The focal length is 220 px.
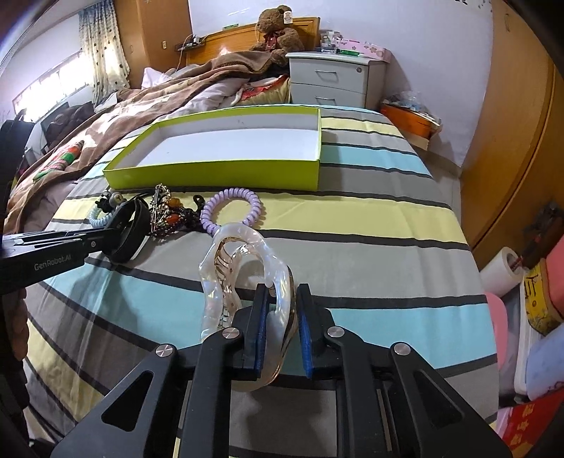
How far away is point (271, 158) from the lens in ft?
0.779

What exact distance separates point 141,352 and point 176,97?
1.061m

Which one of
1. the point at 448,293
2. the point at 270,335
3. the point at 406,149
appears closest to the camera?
the point at 270,335

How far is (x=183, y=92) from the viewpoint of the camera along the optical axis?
790 mm

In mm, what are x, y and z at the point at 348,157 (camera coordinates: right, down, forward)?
(80, -94, 235)

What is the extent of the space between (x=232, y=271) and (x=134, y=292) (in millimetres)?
91

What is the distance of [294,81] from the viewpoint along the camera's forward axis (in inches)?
34.09

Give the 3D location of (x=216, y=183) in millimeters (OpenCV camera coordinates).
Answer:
(-64, -53, 206)

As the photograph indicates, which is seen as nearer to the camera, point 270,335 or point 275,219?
point 270,335

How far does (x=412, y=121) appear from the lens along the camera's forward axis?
0.860 metres

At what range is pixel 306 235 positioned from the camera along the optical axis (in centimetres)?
16.6

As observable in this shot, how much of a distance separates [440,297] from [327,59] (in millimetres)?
1009

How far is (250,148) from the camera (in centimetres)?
25.5

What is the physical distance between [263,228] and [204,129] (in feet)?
0.786

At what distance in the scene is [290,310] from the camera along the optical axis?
0.349 feet

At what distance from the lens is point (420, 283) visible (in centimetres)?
13.2

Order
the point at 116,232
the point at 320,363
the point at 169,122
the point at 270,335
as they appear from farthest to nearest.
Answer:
the point at 169,122 > the point at 116,232 > the point at 270,335 > the point at 320,363

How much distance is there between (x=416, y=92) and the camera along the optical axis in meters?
0.864

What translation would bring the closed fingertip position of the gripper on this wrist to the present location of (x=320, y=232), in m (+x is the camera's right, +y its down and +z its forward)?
(0.030, -0.040, 0.037)

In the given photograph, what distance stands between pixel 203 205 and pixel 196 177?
0.036m

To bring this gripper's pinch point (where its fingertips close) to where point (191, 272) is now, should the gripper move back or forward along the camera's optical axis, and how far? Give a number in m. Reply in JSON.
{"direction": "forward", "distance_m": 0.021}

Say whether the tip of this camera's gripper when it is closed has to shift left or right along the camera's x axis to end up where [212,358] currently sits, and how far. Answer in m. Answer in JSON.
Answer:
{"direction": "left", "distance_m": 0.024}

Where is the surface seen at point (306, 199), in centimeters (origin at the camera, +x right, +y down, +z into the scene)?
(2.4, -3.4, 19.1)

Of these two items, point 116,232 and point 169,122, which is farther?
point 169,122

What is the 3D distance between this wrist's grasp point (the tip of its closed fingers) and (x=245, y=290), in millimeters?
27

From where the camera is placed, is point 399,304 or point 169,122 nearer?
point 399,304

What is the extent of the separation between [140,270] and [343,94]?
1.012m
